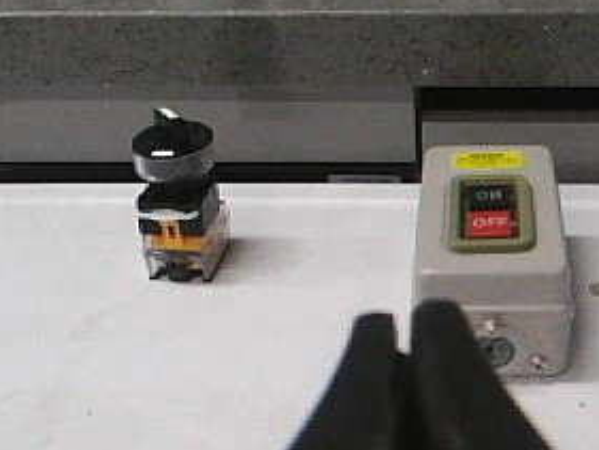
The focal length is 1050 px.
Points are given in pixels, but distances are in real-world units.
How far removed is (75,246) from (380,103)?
16.3 centimetres

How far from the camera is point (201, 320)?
45.5 centimetres

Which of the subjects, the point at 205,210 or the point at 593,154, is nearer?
the point at 205,210

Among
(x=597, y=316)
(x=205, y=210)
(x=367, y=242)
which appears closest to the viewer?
(x=597, y=316)

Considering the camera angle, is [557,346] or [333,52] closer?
[557,346]

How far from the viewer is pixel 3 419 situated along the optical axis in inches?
16.29

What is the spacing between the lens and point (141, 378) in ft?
1.400

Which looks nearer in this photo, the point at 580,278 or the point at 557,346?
the point at 557,346

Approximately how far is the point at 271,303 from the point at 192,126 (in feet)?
0.277

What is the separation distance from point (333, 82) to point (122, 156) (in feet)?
0.424

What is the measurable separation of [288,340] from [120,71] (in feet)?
0.566

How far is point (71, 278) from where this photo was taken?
19.39 inches

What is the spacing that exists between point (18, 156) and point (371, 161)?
190 millimetres

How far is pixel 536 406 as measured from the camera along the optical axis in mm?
390

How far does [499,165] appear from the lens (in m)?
0.439

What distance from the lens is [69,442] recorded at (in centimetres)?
39.9

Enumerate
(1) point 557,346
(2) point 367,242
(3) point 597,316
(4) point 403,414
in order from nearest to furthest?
(4) point 403,414, (1) point 557,346, (3) point 597,316, (2) point 367,242

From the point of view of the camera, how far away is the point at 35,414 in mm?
415

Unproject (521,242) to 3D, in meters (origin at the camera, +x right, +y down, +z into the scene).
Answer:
(0.082, 0.007, 0.388)

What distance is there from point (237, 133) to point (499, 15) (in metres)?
0.154

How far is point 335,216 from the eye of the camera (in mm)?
519

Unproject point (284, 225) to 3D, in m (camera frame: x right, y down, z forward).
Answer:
(-0.007, 0.000, 0.517)

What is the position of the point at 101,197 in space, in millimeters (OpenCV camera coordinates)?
(-101, -15, 555)
